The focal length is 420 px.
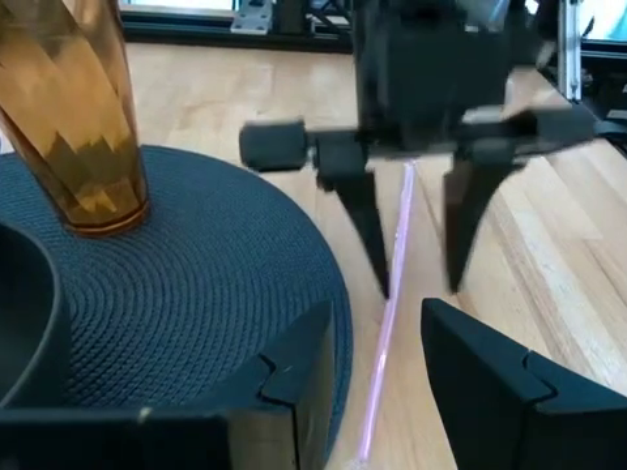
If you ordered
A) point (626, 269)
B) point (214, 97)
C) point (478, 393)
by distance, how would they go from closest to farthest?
point (478, 393)
point (626, 269)
point (214, 97)

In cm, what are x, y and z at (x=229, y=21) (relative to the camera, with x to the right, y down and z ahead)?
(-12.2, -31.0, 62.2)

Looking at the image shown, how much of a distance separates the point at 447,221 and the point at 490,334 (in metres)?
0.170

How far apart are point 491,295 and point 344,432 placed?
0.140m

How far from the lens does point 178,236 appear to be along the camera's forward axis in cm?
30.8

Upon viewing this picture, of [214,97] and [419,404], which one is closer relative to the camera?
[419,404]

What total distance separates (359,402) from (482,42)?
0.182 meters

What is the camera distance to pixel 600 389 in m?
0.059

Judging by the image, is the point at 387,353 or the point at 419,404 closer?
the point at 419,404

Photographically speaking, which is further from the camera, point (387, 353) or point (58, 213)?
point (58, 213)

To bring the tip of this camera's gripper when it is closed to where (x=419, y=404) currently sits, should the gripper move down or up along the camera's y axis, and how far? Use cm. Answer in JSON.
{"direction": "down", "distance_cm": 7.2}

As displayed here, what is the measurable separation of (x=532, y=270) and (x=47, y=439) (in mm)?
323

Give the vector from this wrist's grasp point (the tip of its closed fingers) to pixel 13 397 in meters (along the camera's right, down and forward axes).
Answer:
(-0.115, 0.034, 0.035)

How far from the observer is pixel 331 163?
8.45 inches

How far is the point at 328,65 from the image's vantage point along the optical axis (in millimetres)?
563

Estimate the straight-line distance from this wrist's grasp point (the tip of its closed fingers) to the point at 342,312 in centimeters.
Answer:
15.9

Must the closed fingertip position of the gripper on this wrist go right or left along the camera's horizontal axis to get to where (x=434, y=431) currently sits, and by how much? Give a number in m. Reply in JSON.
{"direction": "right", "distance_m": 0.047}

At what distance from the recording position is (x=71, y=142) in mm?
255

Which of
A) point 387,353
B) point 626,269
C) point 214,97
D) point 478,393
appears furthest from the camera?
point 214,97

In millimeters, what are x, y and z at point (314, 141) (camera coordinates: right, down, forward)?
(1, -48, 218)

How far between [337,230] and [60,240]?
0.196 metres

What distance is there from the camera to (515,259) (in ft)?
1.019

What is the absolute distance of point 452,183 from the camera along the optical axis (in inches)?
9.39

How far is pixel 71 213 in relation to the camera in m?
0.291

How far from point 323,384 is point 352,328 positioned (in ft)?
0.585

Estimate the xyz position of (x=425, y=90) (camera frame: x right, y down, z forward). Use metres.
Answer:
(0.046, -0.060, 0.173)

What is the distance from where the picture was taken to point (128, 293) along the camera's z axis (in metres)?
0.270
